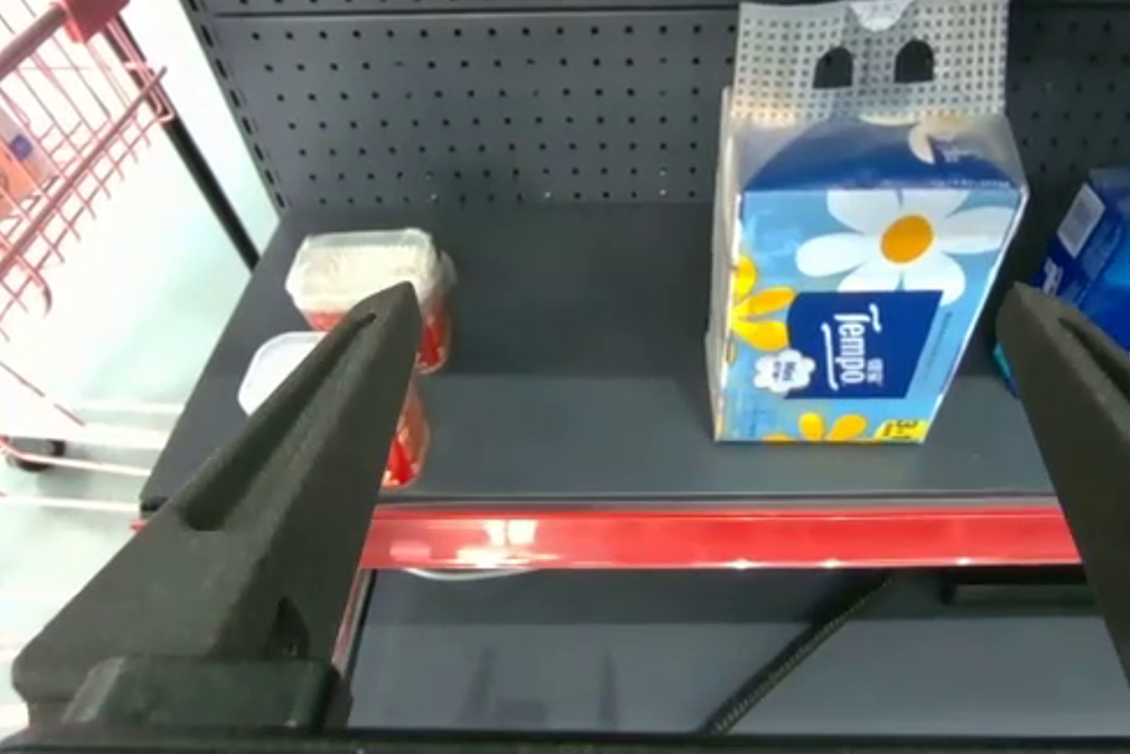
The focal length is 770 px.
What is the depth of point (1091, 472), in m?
0.10
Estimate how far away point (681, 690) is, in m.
0.77
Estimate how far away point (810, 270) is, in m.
0.38
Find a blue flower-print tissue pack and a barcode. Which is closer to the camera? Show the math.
Blue flower-print tissue pack: at (868, 165), depth ≈ 35.3 cm
Barcode: at (1084, 212), depth ≈ 43.9 cm
Compare the depths: 35.3 < 43.9
Answer: blue flower-print tissue pack
